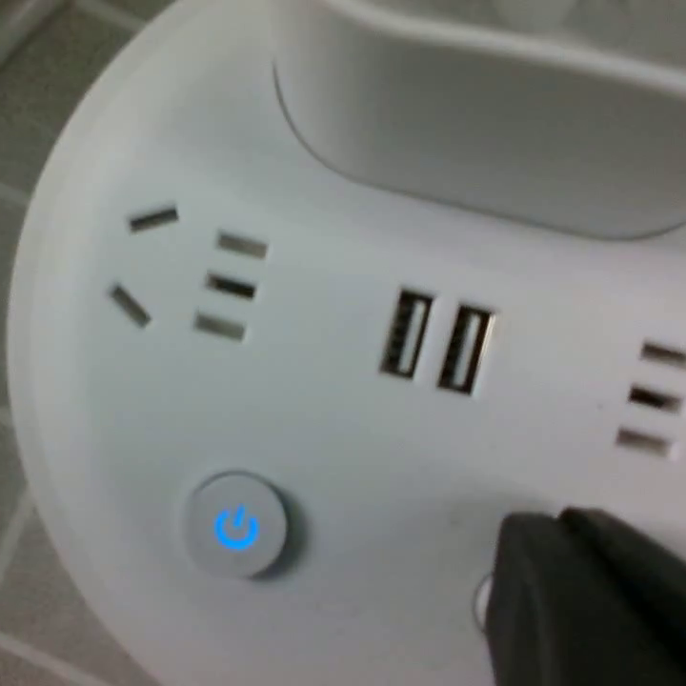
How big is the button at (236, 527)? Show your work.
Physical size ≈ 1.5 cm
Endpoints: (236, 473), (236, 576)
Apparent size = 576 − 473 = 103 px
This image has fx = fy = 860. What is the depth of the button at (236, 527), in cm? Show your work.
Depth = focal length × physical size / apparent size = 860 × 1.5 / 103 = 12.5 cm
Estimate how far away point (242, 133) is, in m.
0.13
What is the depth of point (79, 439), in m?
0.13
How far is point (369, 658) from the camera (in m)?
0.13
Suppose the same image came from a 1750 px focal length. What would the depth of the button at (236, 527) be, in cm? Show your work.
Depth = focal length × physical size / apparent size = 1750 × 1.5 / 103 = 25.5 cm
